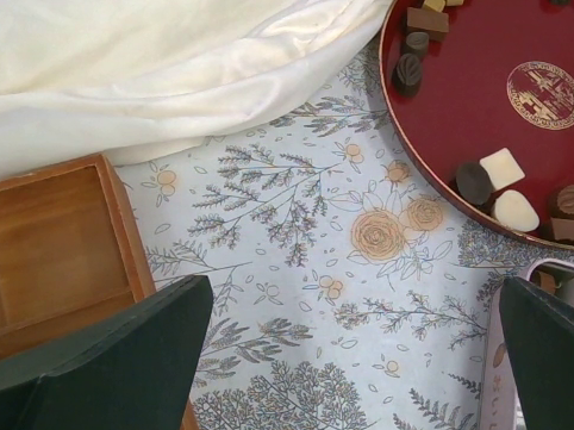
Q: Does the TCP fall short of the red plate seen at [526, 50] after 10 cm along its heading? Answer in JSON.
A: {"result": true}
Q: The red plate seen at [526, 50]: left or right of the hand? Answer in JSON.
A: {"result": "right"}
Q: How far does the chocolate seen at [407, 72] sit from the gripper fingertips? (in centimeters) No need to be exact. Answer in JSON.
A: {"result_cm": 30}
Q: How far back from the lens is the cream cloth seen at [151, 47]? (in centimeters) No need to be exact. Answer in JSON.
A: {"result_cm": 37}
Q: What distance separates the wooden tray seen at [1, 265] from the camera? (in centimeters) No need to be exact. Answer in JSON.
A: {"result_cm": 32}
